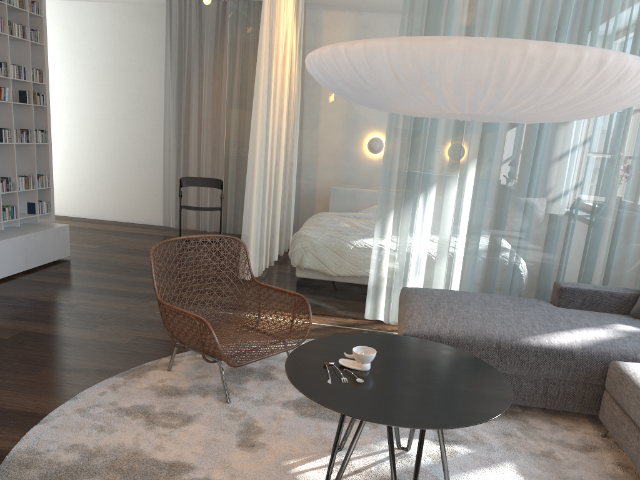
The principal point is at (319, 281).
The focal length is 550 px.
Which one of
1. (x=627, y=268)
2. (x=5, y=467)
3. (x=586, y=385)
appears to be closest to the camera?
(x=5, y=467)

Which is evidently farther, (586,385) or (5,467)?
(586,385)

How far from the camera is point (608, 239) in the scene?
3597 millimetres

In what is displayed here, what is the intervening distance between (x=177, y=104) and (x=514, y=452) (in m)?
5.77

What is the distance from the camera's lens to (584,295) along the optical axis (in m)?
3.35

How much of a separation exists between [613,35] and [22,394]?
3.84 meters

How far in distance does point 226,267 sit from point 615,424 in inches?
85.8

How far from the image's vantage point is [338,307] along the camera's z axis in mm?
3972

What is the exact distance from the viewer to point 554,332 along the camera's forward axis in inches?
111

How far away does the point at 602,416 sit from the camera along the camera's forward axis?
8.59 ft

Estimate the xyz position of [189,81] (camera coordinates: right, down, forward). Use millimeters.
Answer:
(-1572, -2413, 6667)

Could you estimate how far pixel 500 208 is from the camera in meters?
3.65

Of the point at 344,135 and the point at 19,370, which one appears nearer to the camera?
the point at 19,370

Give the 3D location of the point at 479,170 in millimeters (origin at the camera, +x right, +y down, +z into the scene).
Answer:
(1043, -727, 3611)

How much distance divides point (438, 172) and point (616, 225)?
119cm

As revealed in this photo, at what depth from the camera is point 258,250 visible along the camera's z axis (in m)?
3.96

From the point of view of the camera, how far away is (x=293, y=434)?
2476mm

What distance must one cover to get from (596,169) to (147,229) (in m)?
5.45

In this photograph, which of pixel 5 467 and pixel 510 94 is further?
pixel 5 467

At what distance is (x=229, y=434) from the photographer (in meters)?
2.45

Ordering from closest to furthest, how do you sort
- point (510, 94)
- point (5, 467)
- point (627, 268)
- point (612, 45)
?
point (510, 94) → point (5, 467) → point (612, 45) → point (627, 268)

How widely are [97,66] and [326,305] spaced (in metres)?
5.20

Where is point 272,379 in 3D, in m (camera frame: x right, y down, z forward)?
(-0.26, 0.54, 3.04)
